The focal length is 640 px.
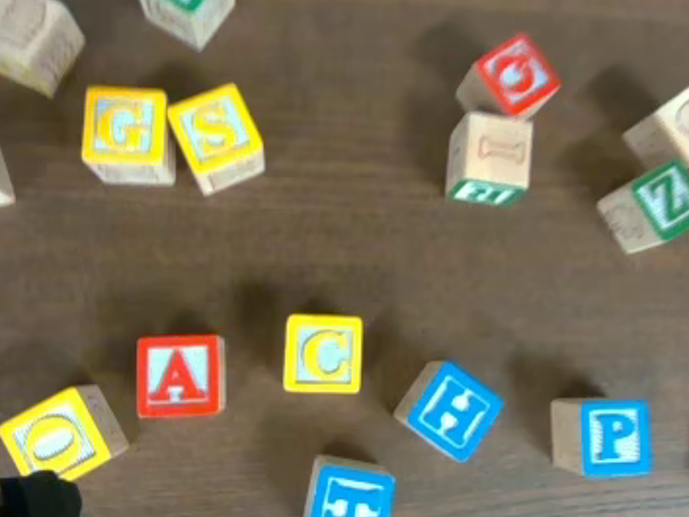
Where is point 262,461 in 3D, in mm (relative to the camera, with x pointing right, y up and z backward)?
(-35, -87, -271)

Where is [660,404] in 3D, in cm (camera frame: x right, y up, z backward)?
(15.2, -7.0, -29.1)

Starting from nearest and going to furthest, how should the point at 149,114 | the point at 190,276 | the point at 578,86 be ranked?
the point at 149,114 → the point at 190,276 → the point at 578,86

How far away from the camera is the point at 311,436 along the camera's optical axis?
0.901ft

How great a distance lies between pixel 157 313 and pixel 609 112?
0.239 metres

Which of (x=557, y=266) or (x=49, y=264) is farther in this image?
(x=557, y=266)

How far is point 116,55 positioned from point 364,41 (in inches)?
4.48

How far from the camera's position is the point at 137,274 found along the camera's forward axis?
11.04 inches

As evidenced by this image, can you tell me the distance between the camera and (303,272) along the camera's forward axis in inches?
11.30

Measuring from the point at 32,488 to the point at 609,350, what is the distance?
267 mm

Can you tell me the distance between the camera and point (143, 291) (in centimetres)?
27.9

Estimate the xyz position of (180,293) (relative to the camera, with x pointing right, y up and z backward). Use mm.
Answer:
(-71, -15, -281)

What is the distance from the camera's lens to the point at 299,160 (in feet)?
0.970

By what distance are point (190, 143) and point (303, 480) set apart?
0.149 m

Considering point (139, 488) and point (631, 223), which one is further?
point (631, 223)

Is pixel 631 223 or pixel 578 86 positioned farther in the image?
pixel 578 86

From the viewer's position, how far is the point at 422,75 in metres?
0.309

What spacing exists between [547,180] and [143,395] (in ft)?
0.676

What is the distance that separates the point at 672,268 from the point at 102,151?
266mm

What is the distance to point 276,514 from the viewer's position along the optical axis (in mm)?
268

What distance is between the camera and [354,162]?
0.298m

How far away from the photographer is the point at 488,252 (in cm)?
29.6

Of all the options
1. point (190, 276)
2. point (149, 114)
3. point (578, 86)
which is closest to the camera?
point (149, 114)
